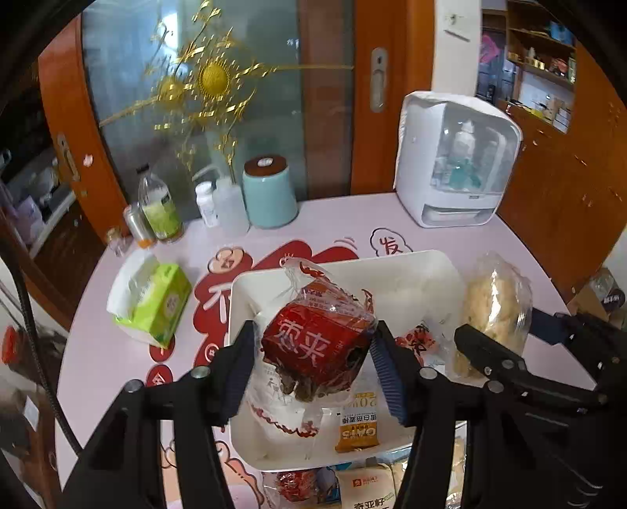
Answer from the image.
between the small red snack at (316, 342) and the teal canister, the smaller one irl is the small red snack.
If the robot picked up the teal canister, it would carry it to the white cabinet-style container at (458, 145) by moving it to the right in the frame.
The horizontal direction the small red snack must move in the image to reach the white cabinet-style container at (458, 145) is right.
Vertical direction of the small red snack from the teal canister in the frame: down
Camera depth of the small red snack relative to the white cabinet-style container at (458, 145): closer.
